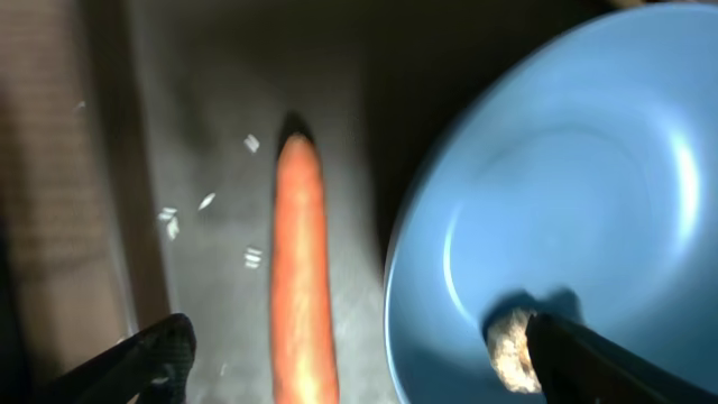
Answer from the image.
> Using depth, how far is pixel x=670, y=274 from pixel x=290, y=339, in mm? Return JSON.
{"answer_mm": 203}
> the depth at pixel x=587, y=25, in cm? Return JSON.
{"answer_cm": 11.1}
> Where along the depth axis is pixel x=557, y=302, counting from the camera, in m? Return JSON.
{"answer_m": 0.195}
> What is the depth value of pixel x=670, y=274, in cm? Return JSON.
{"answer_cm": 19.5}
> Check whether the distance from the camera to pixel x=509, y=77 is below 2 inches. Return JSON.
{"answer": false}
